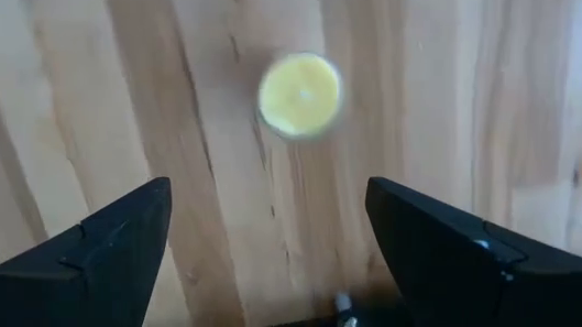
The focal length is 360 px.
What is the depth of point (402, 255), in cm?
8.7
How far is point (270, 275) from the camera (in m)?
0.28
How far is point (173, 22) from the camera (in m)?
0.22
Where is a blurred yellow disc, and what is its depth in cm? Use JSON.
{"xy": [299, 96], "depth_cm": 20.5}
